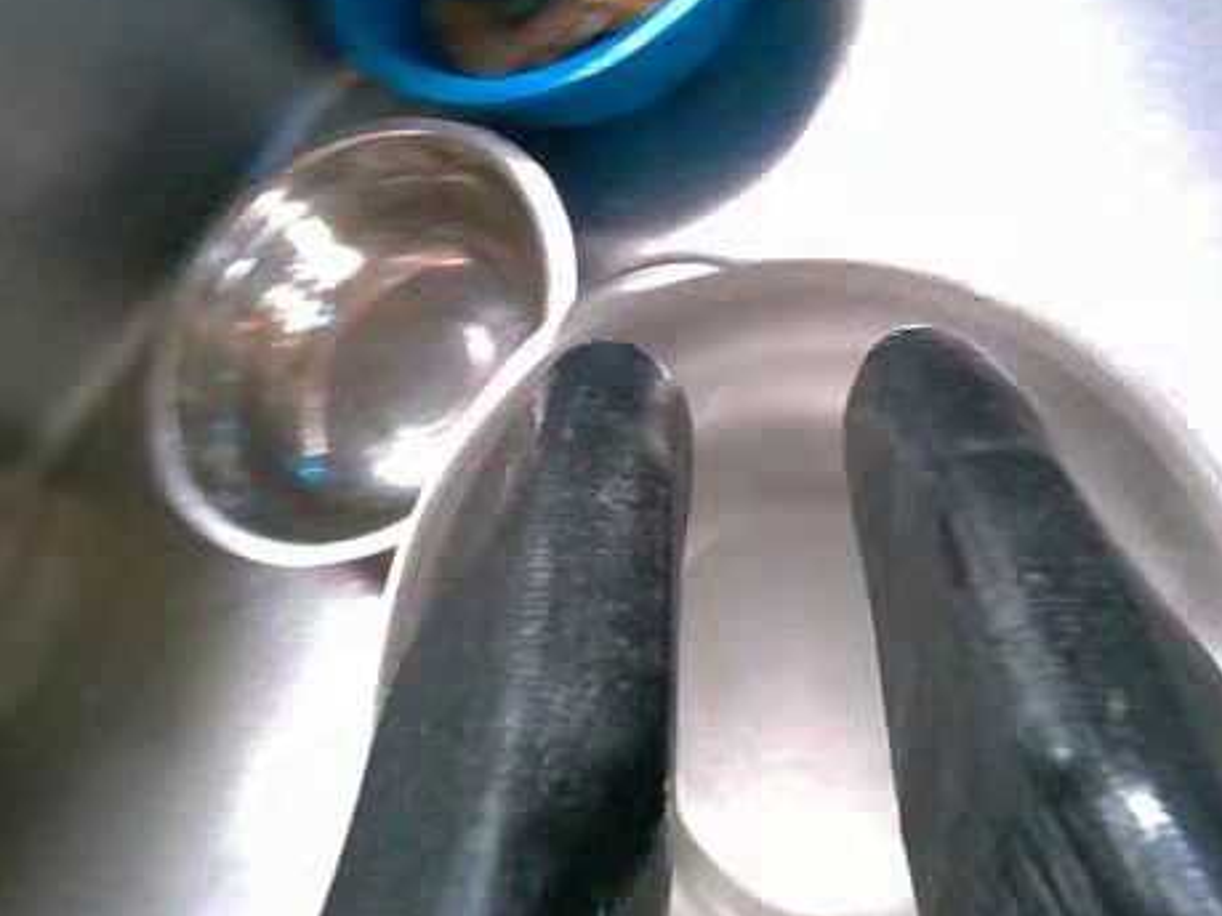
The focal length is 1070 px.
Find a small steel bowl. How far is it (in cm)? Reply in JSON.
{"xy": [360, 296], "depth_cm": 34.4}
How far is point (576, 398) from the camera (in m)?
0.083
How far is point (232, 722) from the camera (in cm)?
30.9
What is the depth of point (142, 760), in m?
0.313
